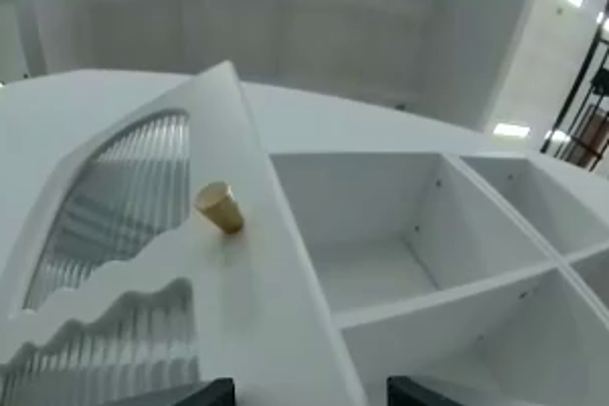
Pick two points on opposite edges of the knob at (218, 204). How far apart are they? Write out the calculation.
Real size ~ 2.3 cm
Edges: (203, 188), (241, 227)
Apparent size = sqrt((241 - 203)**2 + (227 - 188)**2) = 54 px
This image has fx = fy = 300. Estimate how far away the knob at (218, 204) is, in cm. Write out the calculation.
Depth = focal length * real size / apparent size = 300 * 2.3 / 54 = 12.8 cm
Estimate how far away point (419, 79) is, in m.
4.583
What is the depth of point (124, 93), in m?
1.283
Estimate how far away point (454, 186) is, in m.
0.552
